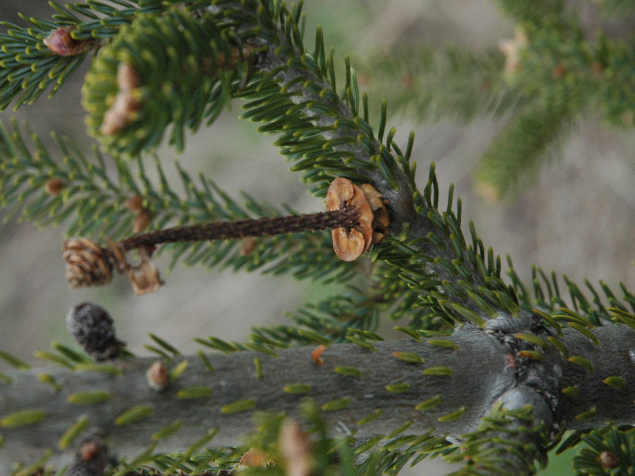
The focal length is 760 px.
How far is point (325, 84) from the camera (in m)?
0.19
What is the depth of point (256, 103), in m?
0.18
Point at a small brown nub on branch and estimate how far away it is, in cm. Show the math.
Position in the image: (122, 100)
Edges: (114, 133), (132, 67)
Apparent size = √((132 − 114)² + (133 − 67)²) = 68 px
Actual size ≈ 1.2 cm
Distance from the camera = focal length × actual size / apparent size = 760 × 1.2 / 68 = 13.4 cm
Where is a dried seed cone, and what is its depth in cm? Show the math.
Position in the image: (354, 235)
Edges: (344, 178), (355, 259)
Apparent size = √((355 − 344)² + (259 − 178)²) = 82 px
Actual size ≈ 1.9 cm
Distance from the camera = focal length × actual size / apparent size = 760 × 1.9 / 82 = 17.6 cm
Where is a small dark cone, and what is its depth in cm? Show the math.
Position in the image: (94, 331)
Edges: (74, 306), (115, 357)
Apparent size = √((115 − 74)² + (357 − 306)²) = 65 px
Actual size ≈ 1.2 cm
Distance from the camera = focal length × actual size / apparent size = 760 × 1.2 / 65 = 14.0 cm
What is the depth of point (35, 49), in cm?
18.0
